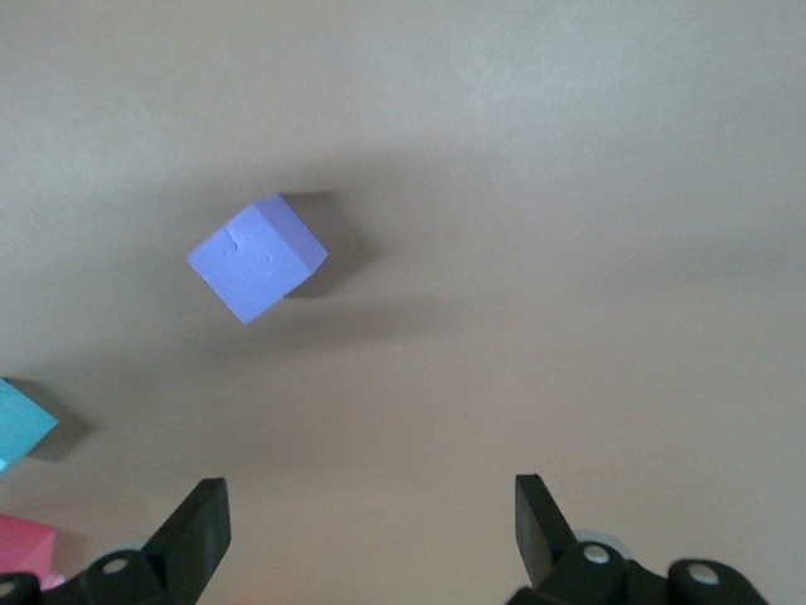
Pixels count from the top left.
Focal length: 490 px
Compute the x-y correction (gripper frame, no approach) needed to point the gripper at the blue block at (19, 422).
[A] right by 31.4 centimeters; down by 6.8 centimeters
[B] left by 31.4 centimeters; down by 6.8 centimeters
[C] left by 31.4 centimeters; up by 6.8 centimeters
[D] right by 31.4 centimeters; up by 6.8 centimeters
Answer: [B]
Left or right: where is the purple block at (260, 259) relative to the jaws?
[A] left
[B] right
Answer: [A]
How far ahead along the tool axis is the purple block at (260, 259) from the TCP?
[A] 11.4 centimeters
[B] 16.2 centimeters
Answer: [B]
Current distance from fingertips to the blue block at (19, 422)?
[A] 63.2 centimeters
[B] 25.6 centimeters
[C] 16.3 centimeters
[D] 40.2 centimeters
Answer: [D]
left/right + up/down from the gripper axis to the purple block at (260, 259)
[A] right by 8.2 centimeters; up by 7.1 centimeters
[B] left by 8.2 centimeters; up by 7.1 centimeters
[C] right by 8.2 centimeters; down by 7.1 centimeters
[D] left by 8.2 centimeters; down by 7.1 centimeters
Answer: [B]
